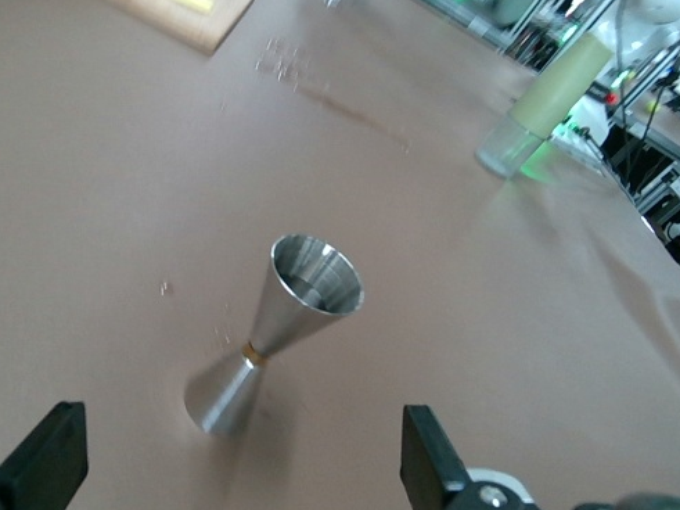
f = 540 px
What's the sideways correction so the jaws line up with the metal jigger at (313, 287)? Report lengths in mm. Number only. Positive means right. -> +27
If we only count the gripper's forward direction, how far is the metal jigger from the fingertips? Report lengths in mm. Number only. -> 105
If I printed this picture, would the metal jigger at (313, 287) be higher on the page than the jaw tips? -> yes
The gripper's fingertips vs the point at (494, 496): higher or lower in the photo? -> higher
